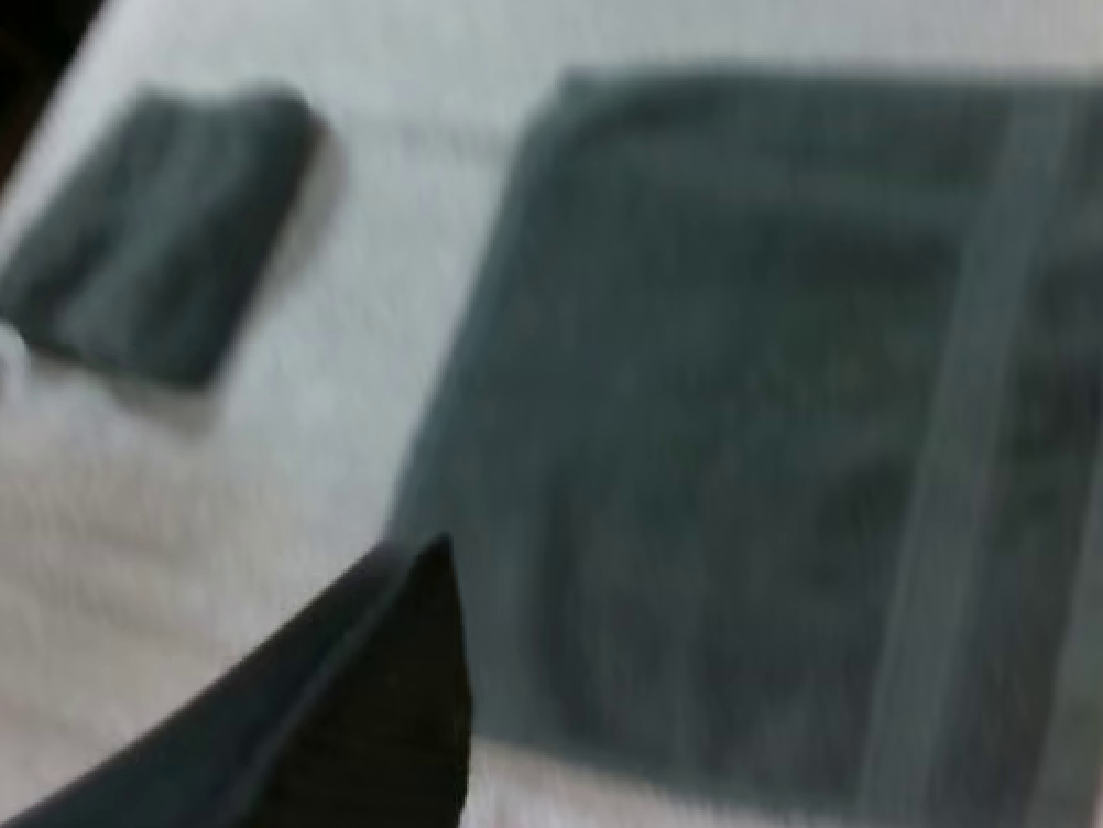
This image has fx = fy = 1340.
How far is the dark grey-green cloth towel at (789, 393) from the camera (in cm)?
51.2
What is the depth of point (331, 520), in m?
0.555
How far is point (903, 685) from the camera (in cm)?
42.7
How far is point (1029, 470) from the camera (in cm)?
43.9
